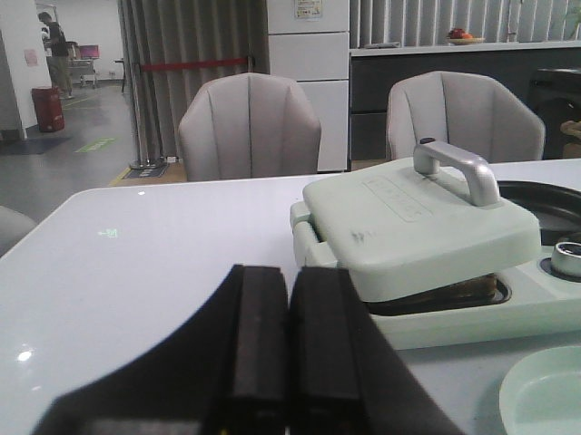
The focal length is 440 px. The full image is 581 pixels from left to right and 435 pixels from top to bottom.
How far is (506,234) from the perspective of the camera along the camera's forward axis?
1.169 ft

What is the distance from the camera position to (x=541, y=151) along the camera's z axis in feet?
4.32

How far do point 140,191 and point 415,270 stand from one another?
2.173 feet

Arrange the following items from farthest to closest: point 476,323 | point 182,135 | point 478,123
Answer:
point 182,135, point 478,123, point 476,323

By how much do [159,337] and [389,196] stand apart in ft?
0.89

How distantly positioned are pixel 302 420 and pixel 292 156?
1.50 meters

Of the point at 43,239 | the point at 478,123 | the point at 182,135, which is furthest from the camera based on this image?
the point at 182,135

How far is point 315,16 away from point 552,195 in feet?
9.14

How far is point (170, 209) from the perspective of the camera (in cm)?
77.3

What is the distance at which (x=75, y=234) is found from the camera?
0.69 metres

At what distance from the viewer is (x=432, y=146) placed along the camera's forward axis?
0.47 meters

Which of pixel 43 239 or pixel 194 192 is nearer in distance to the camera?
pixel 43 239

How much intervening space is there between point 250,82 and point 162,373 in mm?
1619

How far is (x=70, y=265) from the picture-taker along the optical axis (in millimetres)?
588

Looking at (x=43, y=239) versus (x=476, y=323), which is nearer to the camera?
(x=476, y=323)

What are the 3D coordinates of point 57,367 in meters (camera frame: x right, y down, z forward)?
(-0.209, 0.152, 0.401)

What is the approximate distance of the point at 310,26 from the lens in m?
3.09

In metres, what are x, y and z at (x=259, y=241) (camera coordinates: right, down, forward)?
(-0.046, 0.063, 0.638)

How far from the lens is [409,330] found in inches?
14.34

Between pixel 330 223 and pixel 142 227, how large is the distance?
1.249ft

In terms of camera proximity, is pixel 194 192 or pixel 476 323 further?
pixel 194 192

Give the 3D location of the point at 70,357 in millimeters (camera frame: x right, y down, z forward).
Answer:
(-204, 148, 414)

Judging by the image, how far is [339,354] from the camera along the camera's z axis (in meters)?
0.08
